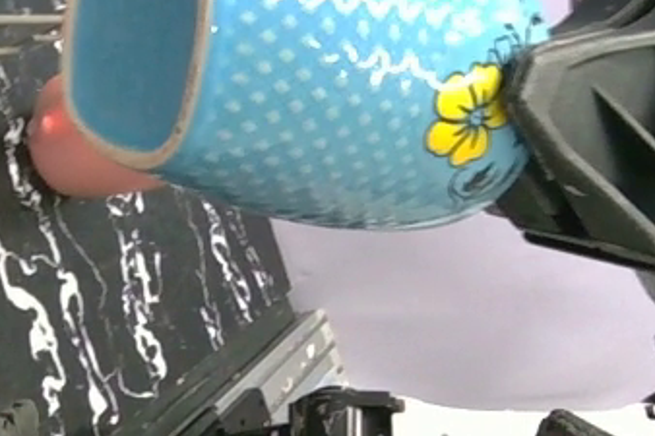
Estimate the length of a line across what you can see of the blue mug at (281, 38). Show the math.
Actual size: about 11.7 cm
Edges: (64, 38), (549, 38)
Apparent size = 549 - 64 = 485 px
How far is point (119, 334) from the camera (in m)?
0.578
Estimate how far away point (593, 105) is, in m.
0.222
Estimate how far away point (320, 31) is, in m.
0.167
